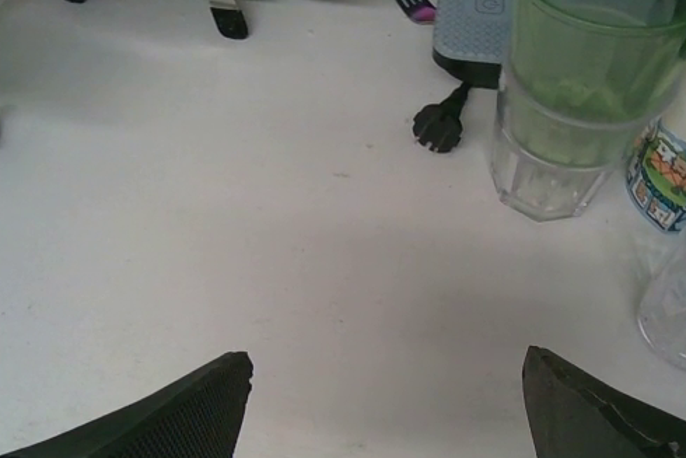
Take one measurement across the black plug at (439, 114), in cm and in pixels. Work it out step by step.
Real size ≈ 2.3 cm
Edge pixels: (421, 111), (459, 119)
Apparent size = sqrt((459 - 421)^2 + (119 - 111)^2) = 39 px
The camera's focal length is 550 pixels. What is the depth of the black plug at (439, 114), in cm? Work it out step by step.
Depth = focal length * real size / apparent size = 550 * 2.3 / 39 = 32.4 cm
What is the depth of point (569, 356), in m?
0.287
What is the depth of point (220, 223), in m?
0.324
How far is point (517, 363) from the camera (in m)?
0.286
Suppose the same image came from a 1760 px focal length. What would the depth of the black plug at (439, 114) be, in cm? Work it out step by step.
Depth = focal length * real size / apparent size = 1760 * 2.3 / 39 = 103.8 cm
